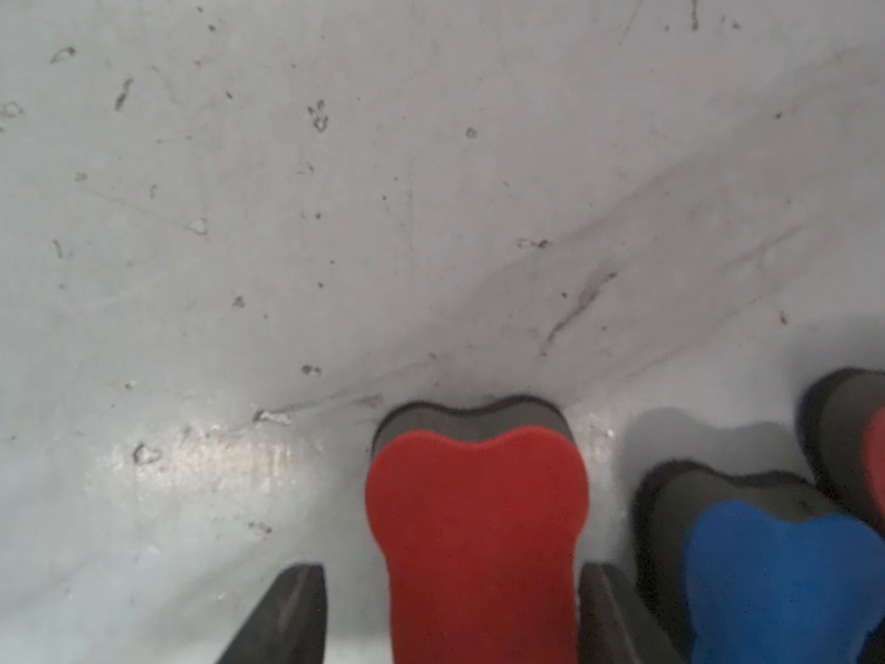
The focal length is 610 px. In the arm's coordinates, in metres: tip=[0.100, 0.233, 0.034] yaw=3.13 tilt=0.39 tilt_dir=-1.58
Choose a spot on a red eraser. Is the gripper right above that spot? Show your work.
Red eraser: at (481, 508)
Going straight down, the gripper lands at: (454, 596)
Error right in the picture ≈ 0.005 m
Error up in the picture ≈ 0.012 m
Picture right, in the arm's axes = (cos(yaw), sin(yaw)) = (cos(3.13), sin(3.13)) = (-1.000, 0.012)
Picture up, in the arm's axes = (-sin(yaw), cos(yaw)) = (-0.012, -1.000)
Move = error right * picture right + error up * picture up = 0.005 * (-1.000, 0.012) + 0.012 * (-0.012, -1.000) = (-0.005, -0.012) m
New position = tip + move = (0.100, 0.233) + (-0.005, -0.012) = (0.095, 0.221) m
Distance to move = sqrt((-0.005)^2 + (-0.012)^2) = 0.013 m
Lined up (within 0.02 m)? 0.013 < 0.02, so yes
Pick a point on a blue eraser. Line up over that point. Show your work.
Blue eraser: at (779, 601)
Going straight down, the gripper lands at: (454, 596)
Error right in the picture ≈ 0.051 m
Error up in the picture ≈ 0.001 m
Picture right, in the arm's axes = (cos(yaw), sin(yaw)) = (cos(3.13), sin(3.13)) = (-1.000, 0.012)
Picture up, in the arm's axes = (-sin(yaw), cos(yaw)) = (-0.012, -1.000)
Move = error right * picture right + error up * picture up = 0.051 * (-1.000, 0.012) + 0.001 * (-0.012, -1.000) = (-0.051, 0.000) m
New position = tip + move = (0.100, 0.233) + (-0.051, 0.000) = (0.049, 0.233) m
Distance to move = sqrt((-0.051)^2 + 0.000^2) = 0.051 m
Lined up before moving (within 0.02 m)? 0.051 >= 0.02, so no
